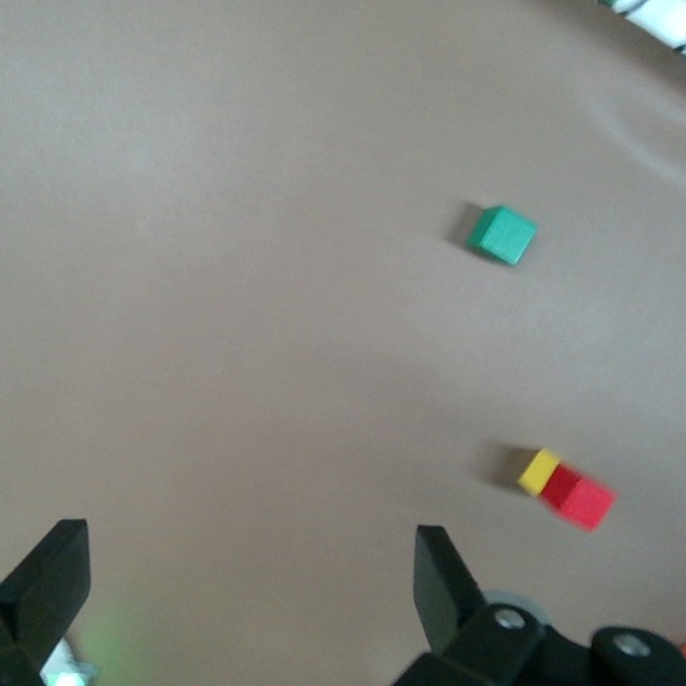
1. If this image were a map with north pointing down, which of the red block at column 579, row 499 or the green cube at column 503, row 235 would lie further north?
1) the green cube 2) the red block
2
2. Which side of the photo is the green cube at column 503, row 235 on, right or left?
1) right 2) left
1
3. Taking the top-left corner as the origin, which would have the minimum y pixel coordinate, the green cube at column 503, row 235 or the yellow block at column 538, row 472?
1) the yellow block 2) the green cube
2
